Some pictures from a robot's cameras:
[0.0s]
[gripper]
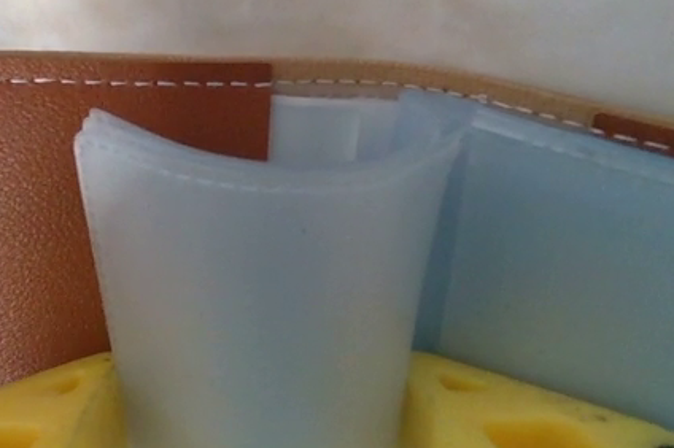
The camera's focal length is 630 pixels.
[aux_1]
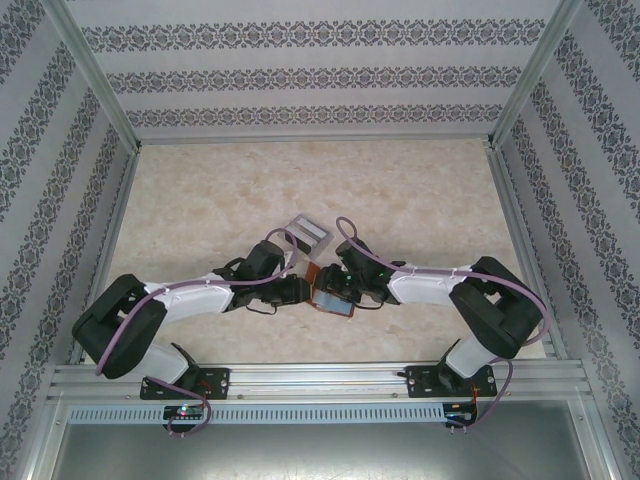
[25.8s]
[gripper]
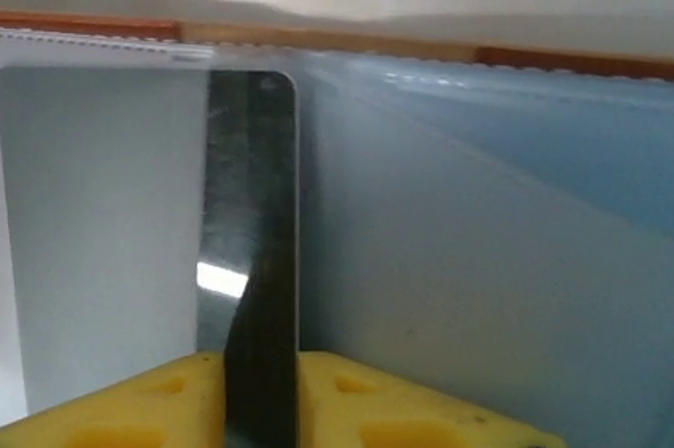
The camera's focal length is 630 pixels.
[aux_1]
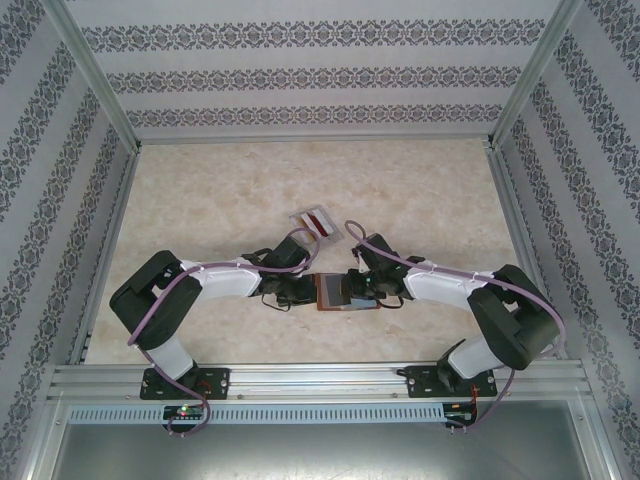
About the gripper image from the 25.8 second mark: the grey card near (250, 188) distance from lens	8.7 centimetres
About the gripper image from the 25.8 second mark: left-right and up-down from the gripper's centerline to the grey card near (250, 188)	0.2 centimetres to the left, 2.9 centimetres up
